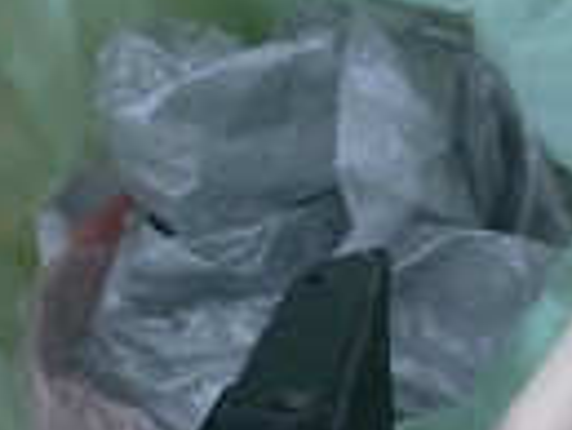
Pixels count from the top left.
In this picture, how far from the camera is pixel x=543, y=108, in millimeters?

130 mm

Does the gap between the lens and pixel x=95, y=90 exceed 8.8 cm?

yep

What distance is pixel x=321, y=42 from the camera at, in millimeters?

168 mm

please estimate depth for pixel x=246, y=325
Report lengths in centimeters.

16.6 cm

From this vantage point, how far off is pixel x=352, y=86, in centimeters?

15.9 cm

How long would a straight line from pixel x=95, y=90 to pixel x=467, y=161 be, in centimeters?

7.3 cm

